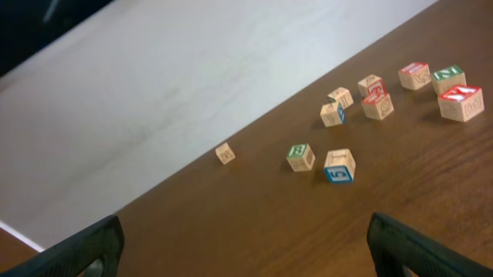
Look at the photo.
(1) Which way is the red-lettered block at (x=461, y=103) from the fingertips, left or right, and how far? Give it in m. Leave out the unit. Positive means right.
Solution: 0.254
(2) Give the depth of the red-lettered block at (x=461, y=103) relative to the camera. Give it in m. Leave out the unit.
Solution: 0.293
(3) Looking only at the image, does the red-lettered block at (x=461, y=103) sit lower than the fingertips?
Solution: no
